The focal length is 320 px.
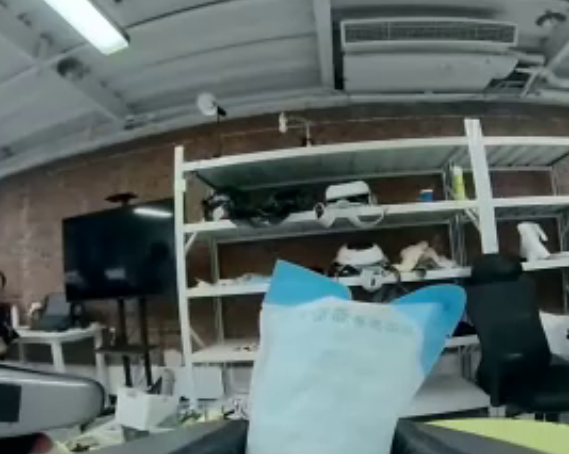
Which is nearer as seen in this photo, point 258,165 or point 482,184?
point 482,184

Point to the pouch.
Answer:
(327, 440)

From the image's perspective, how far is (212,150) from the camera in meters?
3.12

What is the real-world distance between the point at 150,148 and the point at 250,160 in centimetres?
155.7

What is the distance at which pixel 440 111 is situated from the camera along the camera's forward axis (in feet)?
9.24

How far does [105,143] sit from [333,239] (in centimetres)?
263.7

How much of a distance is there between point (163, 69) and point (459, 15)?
2.60 metres

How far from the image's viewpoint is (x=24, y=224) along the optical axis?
137.03 inches

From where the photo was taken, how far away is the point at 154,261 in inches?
100.90

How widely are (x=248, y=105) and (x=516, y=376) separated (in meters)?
2.98

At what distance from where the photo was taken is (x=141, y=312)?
2660 millimetres

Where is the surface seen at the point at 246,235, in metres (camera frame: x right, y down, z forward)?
(-0.320, 0.069, 2.709)

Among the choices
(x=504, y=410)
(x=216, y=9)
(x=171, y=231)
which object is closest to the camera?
(x=504, y=410)

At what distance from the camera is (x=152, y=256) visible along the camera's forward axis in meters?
2.57

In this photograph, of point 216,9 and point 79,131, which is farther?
point 79,131

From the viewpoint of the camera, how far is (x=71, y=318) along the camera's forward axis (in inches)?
112.24

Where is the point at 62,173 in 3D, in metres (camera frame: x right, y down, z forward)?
(-2.574, -0.664, 3.479)

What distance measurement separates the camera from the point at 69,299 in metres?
2.69
